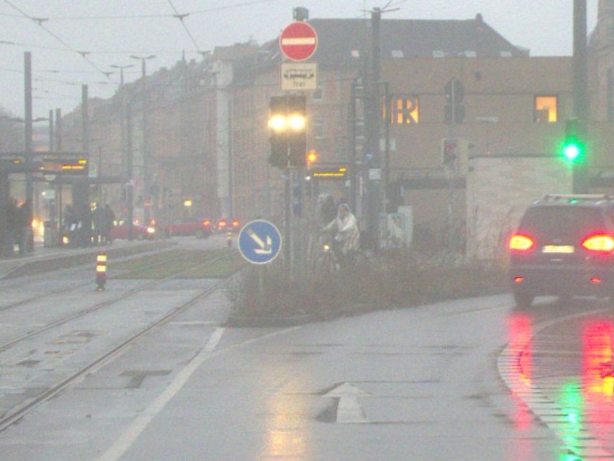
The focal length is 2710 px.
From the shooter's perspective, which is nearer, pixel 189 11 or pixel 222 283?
pixel 222 283

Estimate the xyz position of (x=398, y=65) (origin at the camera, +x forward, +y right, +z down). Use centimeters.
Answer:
(4133, 139, -250)

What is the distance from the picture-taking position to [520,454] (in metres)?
36.9

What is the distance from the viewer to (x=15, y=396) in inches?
1454

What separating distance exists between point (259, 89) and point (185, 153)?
1.34 m

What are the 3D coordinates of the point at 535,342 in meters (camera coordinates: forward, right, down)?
(43.05, 3.64, 1.77)

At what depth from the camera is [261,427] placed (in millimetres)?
37155

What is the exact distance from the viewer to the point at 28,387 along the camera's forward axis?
37.0m

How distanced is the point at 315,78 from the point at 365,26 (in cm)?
110

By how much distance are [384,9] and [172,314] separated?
22.5 feet

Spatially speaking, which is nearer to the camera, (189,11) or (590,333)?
(590,333)

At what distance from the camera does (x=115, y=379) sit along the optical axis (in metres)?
37.1

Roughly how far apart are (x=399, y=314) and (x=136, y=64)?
493cm

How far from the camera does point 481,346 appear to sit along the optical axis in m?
37.1

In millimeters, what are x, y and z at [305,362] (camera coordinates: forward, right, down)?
(37233, -17, 1795)

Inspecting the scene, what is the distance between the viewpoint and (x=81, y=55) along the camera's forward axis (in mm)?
37041

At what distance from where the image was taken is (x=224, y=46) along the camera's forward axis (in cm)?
4144

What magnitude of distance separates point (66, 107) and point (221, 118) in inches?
83.1

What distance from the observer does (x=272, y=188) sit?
3716cm

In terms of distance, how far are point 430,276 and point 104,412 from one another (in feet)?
15.7
